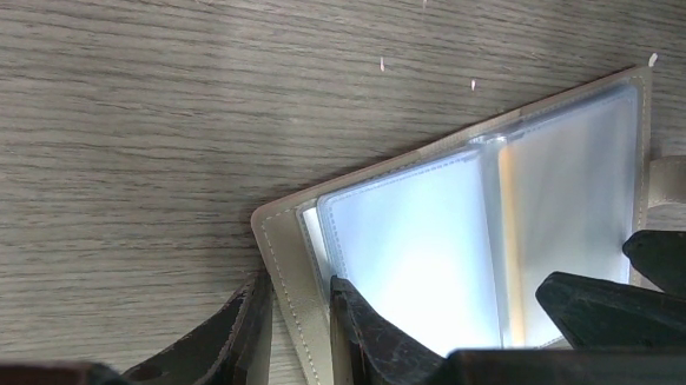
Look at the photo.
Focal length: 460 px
> What's the straight-line gap from fingertip to the card holder at x=569, y=151 in centimetres?
11.0
> side-to-side offset of the strap from fingertips
In centimetres, please. Count right as positive.
14.7
> In the approach direction, what's the distance between the fingertips and the strap in centimetres?
5.4
